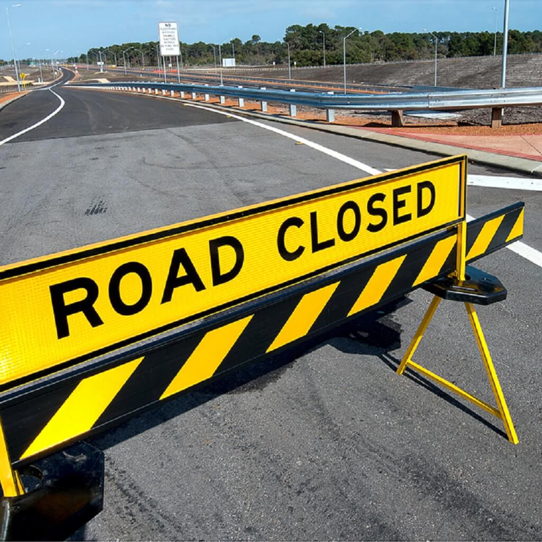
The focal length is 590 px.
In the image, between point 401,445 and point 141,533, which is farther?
point 401,445

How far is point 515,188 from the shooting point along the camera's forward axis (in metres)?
9.41

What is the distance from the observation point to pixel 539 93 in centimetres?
1586

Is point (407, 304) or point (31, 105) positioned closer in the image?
point (407, 304)

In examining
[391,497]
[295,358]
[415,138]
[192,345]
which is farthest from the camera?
[415,138]

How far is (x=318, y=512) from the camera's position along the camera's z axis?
2.95m

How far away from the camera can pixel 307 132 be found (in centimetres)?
1719

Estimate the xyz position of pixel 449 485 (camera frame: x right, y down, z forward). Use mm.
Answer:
(934, 1122, 3102)

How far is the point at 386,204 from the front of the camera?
3.27 m

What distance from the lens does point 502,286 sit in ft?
12.0

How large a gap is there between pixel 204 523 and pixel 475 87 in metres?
55.3

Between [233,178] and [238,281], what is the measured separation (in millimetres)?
8256

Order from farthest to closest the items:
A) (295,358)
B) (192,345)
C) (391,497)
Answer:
(295,358)
(391,497)
(192,345)

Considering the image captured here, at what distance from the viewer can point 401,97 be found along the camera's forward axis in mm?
17312

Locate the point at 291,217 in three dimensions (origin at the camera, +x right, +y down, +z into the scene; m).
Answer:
(0.10, -0.25, 2.81)

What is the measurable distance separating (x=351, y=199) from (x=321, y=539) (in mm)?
1668

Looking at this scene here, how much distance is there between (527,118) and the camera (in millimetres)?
18688

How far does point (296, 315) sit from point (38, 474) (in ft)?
4.38

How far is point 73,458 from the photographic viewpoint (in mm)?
2457

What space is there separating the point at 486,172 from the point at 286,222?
29.4 ft

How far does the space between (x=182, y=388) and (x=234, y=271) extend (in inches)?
22.1

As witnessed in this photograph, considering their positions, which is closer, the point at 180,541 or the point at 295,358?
the point at 180,541

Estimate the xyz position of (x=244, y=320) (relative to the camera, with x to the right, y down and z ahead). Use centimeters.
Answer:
(-12, 23, 271)
